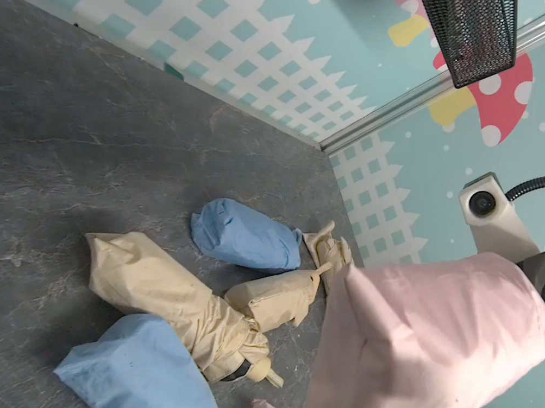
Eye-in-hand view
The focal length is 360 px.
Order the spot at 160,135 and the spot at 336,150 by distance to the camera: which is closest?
the spot at 160,135

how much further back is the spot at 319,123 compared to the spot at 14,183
530 millimetres

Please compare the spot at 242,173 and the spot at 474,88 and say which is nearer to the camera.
the spot at 242,173

